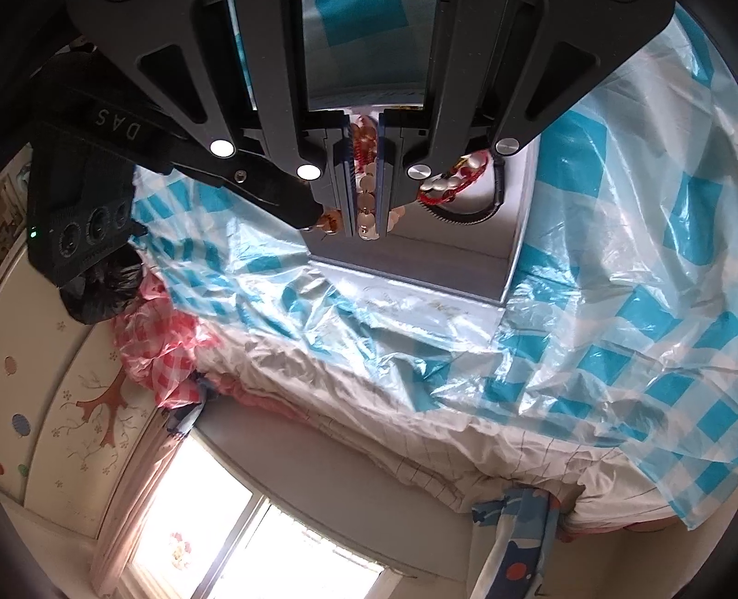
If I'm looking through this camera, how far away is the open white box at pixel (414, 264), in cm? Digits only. 23.2
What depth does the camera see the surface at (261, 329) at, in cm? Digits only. 61.8
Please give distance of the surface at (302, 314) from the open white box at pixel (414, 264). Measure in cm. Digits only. 26.4
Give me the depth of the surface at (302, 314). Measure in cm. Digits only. 44.5
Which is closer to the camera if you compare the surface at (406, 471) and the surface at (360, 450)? surface at (406, 471)
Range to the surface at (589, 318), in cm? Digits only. 19.4
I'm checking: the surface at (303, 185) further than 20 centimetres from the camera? Nope.
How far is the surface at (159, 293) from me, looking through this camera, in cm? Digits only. 77.5
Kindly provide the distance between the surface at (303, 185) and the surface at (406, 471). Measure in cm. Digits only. 89.3
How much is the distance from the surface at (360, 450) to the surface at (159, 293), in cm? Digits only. 89.2
